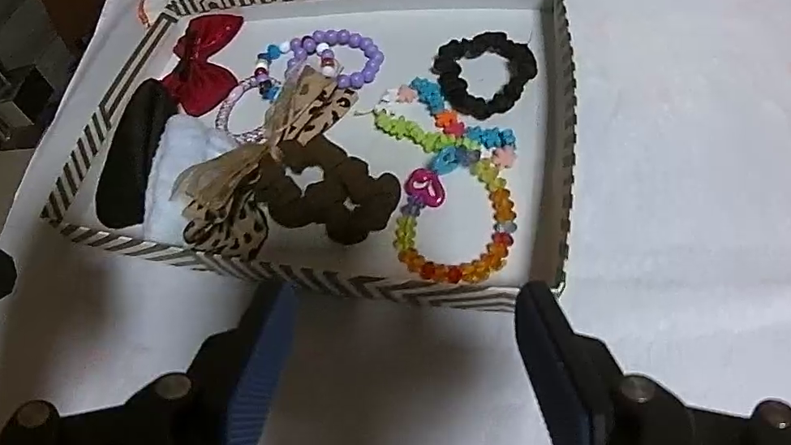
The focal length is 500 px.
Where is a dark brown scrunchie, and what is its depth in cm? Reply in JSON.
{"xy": [347, 180], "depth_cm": 25.8}
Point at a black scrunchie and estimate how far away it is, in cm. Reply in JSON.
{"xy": [455, 52], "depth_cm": 32.3}
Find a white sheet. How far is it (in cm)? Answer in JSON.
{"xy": [771, 228], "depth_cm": 21.2}
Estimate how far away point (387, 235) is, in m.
0.258
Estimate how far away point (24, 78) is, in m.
1.715
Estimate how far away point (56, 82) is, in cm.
188.7
